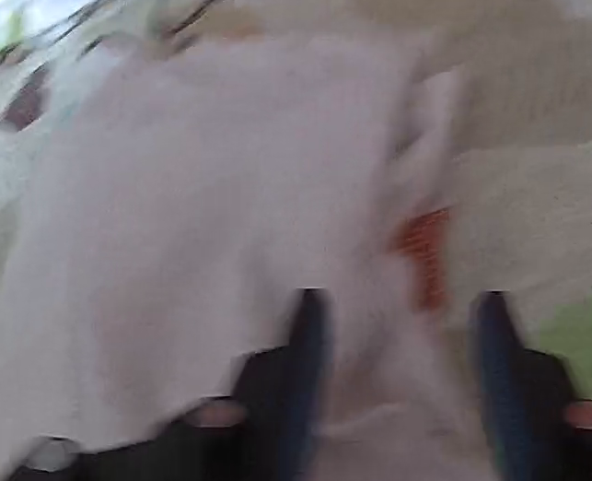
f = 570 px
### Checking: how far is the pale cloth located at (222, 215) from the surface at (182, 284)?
about 0.029 metres

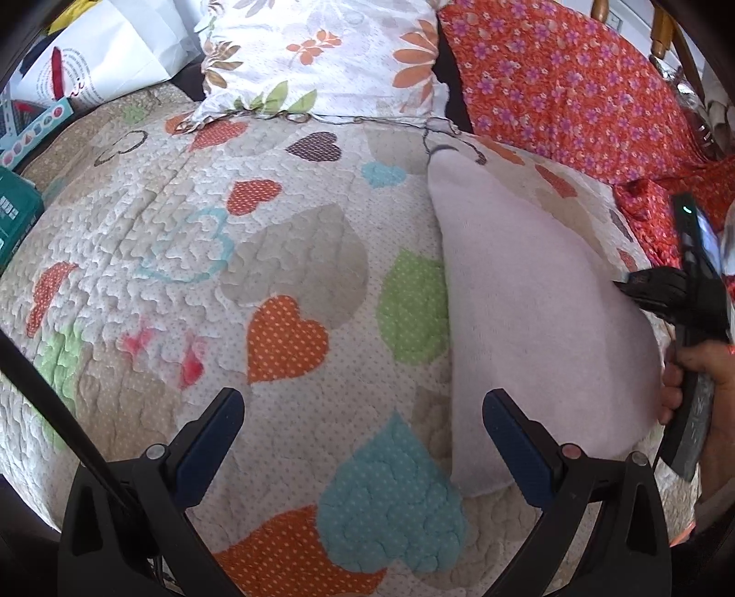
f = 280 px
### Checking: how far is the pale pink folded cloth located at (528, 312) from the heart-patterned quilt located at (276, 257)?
about 0.180 metres

